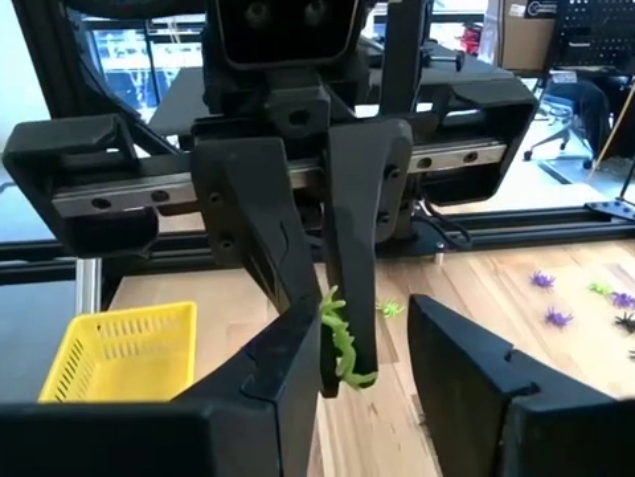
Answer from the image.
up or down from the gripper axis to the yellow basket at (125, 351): down
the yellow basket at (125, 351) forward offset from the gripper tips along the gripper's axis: 26.2 cm
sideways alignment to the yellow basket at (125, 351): left by 21.4 cm
